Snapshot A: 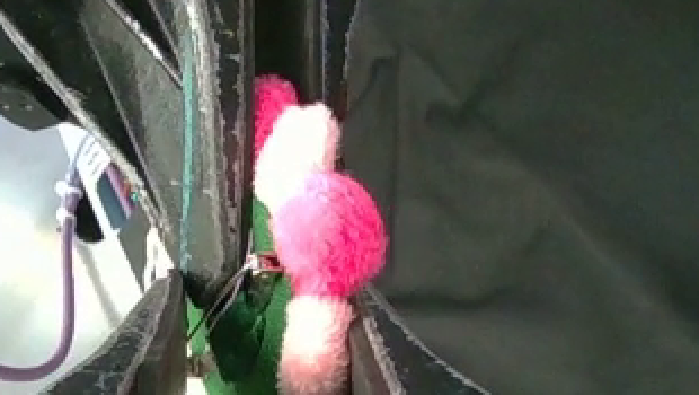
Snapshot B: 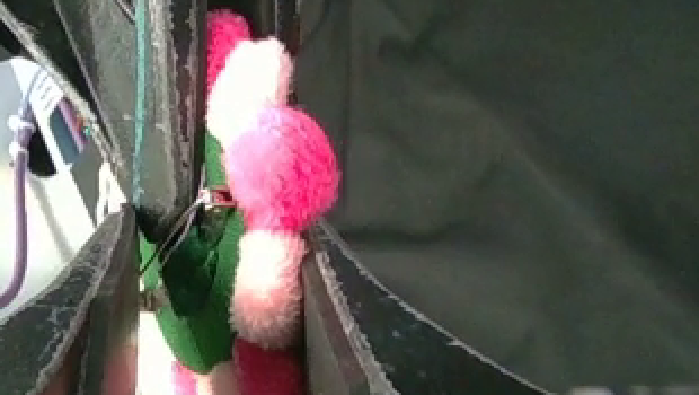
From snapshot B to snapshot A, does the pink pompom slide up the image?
no
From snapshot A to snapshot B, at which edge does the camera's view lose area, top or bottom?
top
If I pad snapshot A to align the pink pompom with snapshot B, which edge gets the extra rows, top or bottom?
bottom
